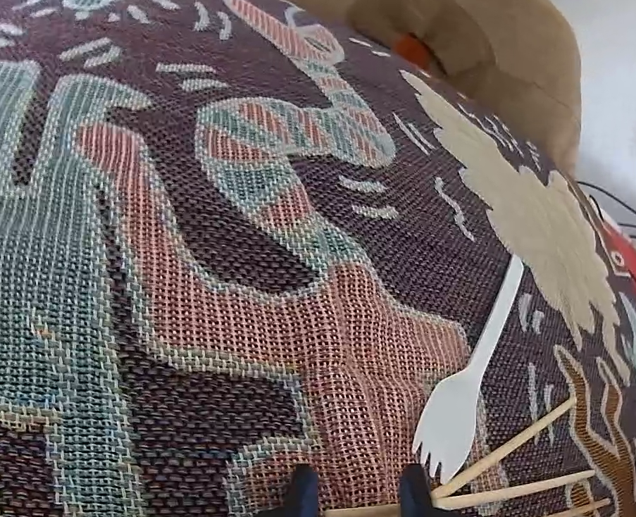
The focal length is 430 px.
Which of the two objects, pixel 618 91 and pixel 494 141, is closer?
pixel 494 141

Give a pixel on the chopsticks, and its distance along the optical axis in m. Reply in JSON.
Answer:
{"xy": [525, 487], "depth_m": 0.151}

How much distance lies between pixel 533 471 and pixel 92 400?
0.188m

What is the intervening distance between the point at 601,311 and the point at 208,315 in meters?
0.328

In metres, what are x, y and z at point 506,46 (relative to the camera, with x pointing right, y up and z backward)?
(0.248, 0.314, -0.520)

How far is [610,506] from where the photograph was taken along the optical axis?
188 mm

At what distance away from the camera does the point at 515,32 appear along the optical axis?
0.511 metres

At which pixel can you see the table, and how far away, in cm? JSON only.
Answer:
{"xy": [69, 297], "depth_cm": 11.2}

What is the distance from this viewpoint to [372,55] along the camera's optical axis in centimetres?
33.1

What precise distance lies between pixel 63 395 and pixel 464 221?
22.6 cm

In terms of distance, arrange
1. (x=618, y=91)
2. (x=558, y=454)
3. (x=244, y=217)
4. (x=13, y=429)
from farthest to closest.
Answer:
(x=618, y=91) → (x=558, y=454) → (x=244, y=217) → (x=13, y=429)

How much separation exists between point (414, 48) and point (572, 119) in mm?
240

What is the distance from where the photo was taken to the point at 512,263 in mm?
254

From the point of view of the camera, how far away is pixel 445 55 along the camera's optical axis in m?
0.543

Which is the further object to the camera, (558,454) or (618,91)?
(618,91)

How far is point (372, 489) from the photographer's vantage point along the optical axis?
12.4cm

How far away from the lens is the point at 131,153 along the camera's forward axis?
0.152 m

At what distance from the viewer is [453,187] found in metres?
0.267

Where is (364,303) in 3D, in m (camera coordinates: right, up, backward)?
(0.018, -0.017, -0.166)
